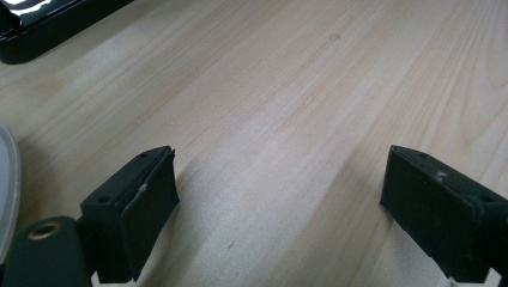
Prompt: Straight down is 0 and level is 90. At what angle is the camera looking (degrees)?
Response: 28 degrees.

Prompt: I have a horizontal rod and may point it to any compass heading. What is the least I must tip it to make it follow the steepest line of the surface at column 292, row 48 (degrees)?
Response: 0 degrees.

